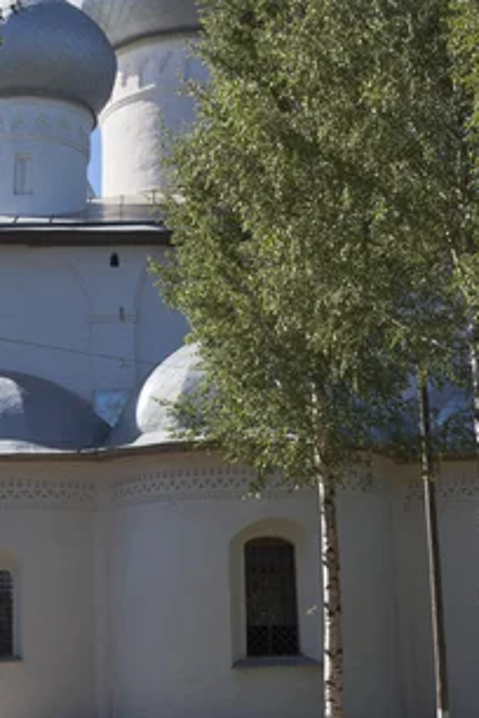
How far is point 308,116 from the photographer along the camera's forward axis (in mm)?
14178

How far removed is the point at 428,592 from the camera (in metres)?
23.9

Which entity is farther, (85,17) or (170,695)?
(85,17)

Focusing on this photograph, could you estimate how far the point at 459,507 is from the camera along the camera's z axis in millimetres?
23918

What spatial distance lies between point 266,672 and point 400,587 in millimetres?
2879

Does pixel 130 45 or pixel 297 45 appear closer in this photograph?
pixel 297 45

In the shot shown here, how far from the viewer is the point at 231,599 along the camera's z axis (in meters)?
22.5

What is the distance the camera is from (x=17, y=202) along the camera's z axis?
29047 millimetres

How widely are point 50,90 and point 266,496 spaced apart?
34.8 ft

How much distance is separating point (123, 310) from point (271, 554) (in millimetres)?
5532

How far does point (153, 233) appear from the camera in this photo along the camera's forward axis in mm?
26462

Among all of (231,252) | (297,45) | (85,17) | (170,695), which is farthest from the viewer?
(85,17)

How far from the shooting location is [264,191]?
15141mm

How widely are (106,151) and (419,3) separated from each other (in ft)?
61.5

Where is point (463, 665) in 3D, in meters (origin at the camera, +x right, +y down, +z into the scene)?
(3.39, 4.62, 23.33)

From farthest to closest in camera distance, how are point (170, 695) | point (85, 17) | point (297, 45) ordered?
1. point (85, 17)
2. point (170, 695)
3. point (297, 45)

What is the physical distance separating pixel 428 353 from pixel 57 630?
1125cm

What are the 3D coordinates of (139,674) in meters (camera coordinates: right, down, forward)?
(-1.47, 4.62, 22.46)

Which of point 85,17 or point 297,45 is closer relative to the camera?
point 297,45

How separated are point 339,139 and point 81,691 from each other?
12282 millimetres

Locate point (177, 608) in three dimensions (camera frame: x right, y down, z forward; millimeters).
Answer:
(-919, 3650, 22347)

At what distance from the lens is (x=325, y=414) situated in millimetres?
16771

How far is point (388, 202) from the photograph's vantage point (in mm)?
13192
